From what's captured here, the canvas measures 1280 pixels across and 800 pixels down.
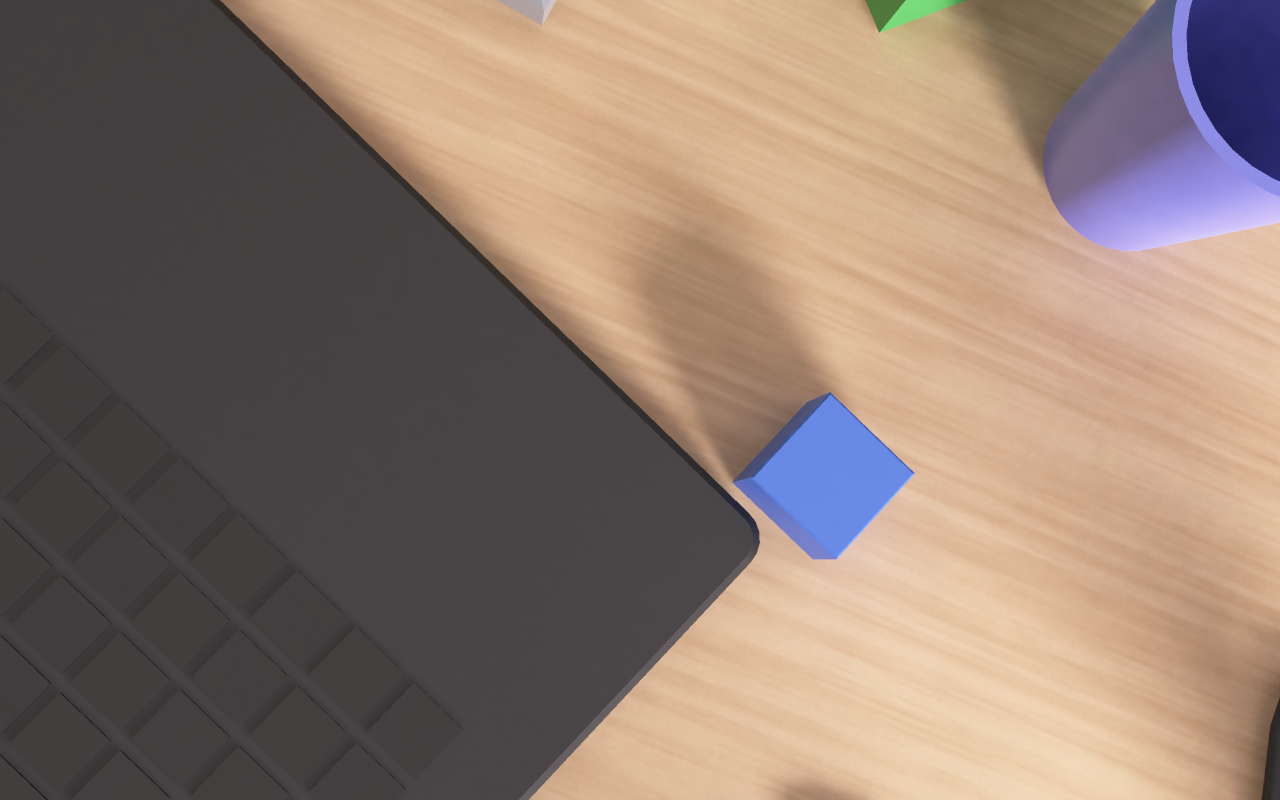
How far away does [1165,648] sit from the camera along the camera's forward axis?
43.4cm

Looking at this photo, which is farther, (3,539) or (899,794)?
(899,794)

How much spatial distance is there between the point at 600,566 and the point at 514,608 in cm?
2.3

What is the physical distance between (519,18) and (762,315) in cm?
9.7

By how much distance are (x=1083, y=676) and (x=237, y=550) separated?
0.698ft

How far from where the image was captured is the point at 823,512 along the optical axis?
39.9 centimetres

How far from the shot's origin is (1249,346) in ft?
1.455

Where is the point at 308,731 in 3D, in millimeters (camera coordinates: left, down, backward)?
(77, 77, -394)

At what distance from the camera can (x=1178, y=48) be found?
1.113 ft

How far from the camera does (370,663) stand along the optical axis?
39.7 cm

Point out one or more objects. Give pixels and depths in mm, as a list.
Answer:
- block (823, 477): 400 mm

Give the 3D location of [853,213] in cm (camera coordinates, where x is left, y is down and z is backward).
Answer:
(-5.5, -4.8, -43.5)

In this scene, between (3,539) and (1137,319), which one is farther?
(1137,319)

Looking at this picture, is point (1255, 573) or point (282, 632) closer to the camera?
point (282, 632)

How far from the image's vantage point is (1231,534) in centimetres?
43.8

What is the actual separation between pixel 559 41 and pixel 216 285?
10.6cm

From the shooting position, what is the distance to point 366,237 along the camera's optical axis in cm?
40.7

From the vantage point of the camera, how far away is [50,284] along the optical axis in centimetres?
39.8
